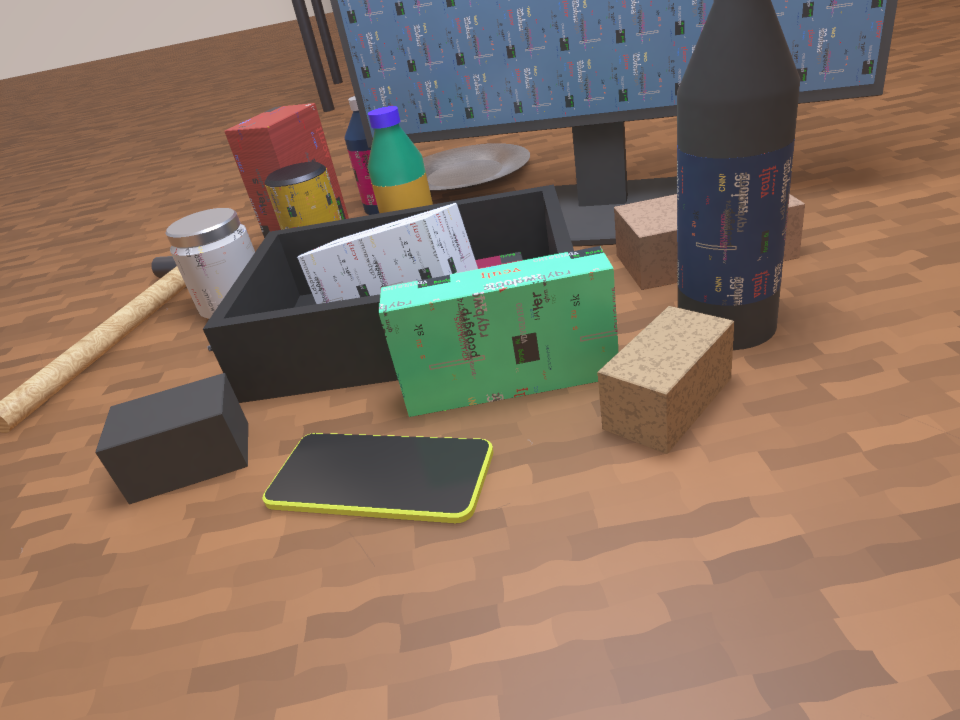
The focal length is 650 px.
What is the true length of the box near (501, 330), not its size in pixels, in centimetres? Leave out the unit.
16.3
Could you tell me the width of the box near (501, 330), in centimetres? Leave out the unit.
9.9
